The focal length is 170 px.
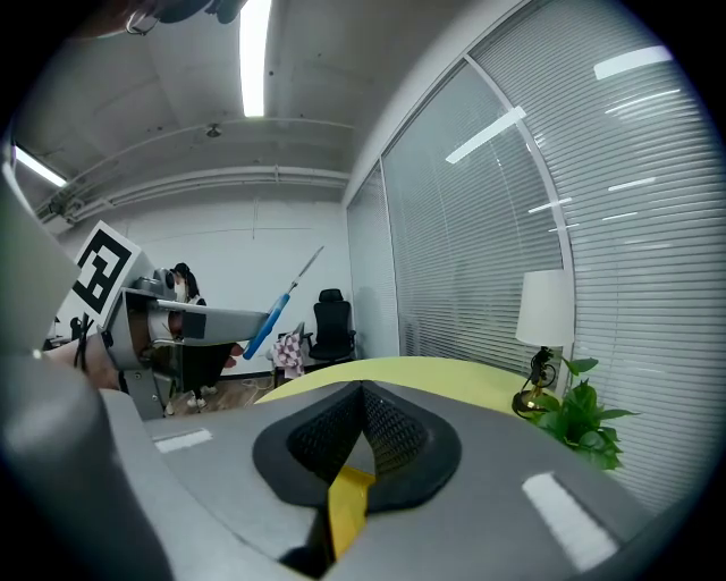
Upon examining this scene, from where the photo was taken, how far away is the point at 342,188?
8.056 feet

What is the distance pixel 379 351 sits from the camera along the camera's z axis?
1666 millimetres

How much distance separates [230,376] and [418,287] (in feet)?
8.67

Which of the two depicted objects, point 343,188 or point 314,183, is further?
point 343,188

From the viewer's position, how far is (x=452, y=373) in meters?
0.62

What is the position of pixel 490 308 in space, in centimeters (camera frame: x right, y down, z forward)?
(56.3, 7.3, 65.9)

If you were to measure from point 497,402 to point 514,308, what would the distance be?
1.241 feet

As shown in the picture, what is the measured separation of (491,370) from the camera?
1.891 ft

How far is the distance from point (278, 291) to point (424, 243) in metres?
1.97

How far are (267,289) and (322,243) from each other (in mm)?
1020

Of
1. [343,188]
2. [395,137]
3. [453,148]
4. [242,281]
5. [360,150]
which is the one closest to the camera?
[453,148]

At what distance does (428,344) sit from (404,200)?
40.69 inches

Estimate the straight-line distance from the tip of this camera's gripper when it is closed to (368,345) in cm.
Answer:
190.1

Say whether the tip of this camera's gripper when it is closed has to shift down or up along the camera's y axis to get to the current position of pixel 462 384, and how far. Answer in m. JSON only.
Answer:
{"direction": "down", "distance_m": 0.284}

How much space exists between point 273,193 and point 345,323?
7.250 feet

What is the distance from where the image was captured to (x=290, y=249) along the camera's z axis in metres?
2.27

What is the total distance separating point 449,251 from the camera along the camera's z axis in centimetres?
85.3

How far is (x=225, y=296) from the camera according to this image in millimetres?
1957

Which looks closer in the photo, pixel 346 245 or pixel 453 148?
pixel 453 148

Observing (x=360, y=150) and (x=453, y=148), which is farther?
(x=360, y=150)

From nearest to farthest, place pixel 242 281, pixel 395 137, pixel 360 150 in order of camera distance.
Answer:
pixel 395 137
pixel 360 150
pixel 242 281

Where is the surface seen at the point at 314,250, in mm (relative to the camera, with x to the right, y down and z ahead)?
(-703, -594, 2373)

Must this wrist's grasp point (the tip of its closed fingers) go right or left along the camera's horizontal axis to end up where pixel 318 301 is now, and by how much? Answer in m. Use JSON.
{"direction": "left", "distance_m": 0.635}

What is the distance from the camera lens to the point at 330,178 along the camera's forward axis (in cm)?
212.4

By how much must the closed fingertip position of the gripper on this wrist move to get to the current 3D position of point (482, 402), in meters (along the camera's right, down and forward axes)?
(0.365, 0.281, 0.295)

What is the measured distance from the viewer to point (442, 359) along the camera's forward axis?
2.596ft

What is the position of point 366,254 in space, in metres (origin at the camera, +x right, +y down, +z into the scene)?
(0.035, -0.397, 1.821)
